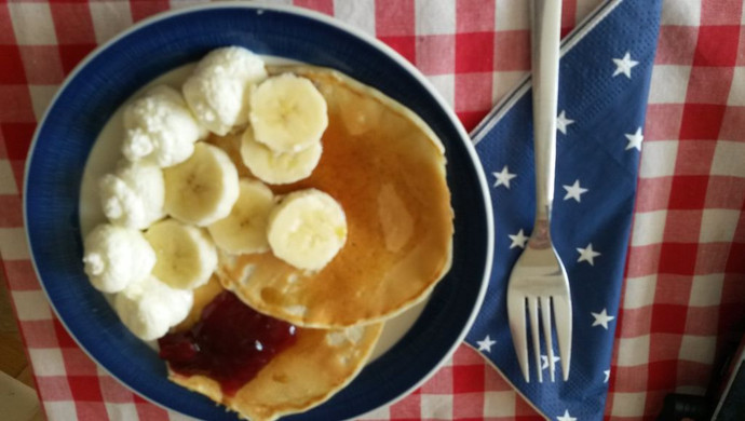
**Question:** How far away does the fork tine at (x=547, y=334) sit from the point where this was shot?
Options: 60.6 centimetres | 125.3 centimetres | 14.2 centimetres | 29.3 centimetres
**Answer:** 60.6 centimetres

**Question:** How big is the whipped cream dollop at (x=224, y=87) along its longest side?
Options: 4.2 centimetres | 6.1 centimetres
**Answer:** 4.2 centimetres

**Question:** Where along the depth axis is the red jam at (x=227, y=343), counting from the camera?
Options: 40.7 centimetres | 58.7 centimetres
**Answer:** 58.7 centimetres

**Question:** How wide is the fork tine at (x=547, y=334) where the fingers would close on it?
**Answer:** 0.4 centimetres.

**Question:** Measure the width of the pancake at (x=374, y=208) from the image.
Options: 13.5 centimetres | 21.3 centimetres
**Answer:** 13.5 centimetres

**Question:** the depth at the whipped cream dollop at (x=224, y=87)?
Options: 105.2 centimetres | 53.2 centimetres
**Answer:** 53.2 centimetres

